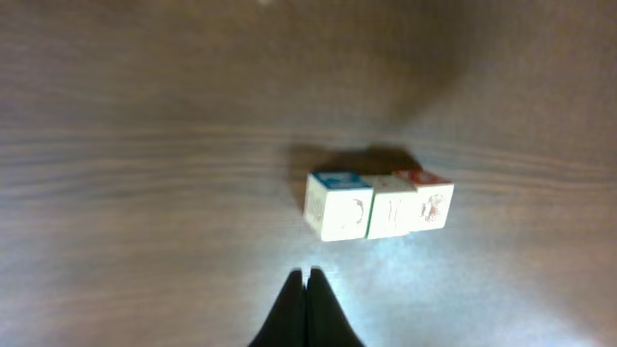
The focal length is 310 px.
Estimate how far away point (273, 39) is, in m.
0.16
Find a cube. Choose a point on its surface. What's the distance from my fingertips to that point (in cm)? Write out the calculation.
Where the fingertips would meet: pixel (306, 285), depth ≈ 9.5 cm
Cube: pixel (339, 194), depth ≈ 17.3 cm
Forward = object depth - fingertip depth = 17.3 - 9.5 = 7.8 cm
Right of the fingertips ≈ 1.8 cm
Down from the fingertips ≈ -2.3 cm
Distance = √(forward² + right² + down²) = √(7.8² + 1.8² + (-2.3)²) = 8.3 cm
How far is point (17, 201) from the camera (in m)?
0.15
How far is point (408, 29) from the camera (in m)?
0.19
